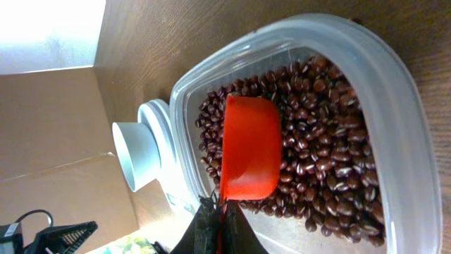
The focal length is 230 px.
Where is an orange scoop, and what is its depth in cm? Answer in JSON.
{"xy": [252, 132], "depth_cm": 11.1}
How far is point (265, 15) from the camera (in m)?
0.18
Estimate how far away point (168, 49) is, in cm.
34.7
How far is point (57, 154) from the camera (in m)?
0.94
